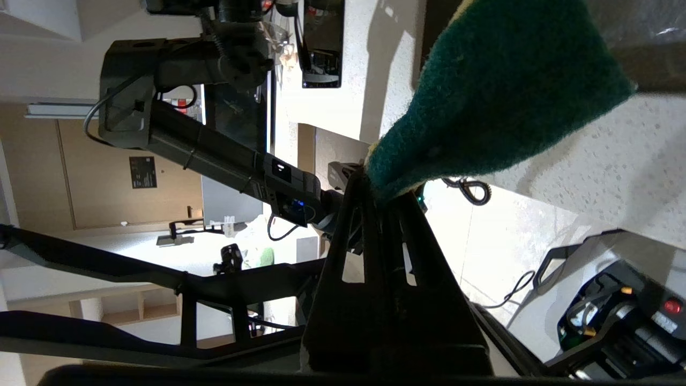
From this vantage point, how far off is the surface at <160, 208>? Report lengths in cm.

331.6 cm or so.

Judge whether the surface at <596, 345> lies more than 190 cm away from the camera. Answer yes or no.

no

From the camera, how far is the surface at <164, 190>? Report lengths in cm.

Approximately 327.4 cm.

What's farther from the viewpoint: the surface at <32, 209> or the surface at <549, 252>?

My answer is the surface at <32, 209>.

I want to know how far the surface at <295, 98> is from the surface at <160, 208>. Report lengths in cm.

~270.9 cm

